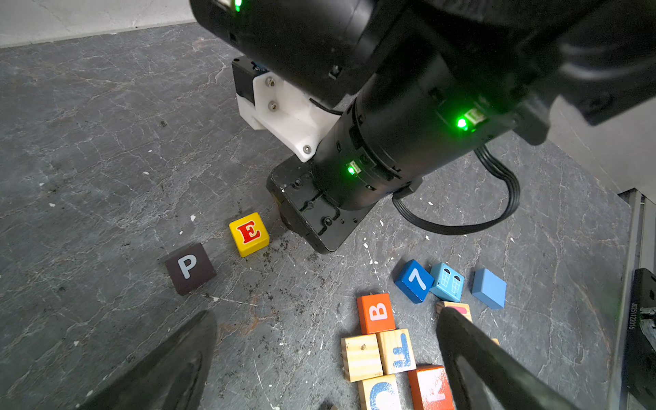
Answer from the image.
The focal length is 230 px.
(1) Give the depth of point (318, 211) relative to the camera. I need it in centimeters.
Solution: approx. 15.5 cm
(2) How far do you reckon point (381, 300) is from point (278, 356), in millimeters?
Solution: approx. 102 mm
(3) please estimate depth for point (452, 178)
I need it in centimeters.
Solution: approx. 34.7 cm
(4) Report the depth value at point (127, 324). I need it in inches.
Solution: approx. 7.0 in
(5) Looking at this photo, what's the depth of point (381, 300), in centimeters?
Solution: approx. 22.0 cm
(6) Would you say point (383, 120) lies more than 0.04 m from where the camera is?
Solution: yes
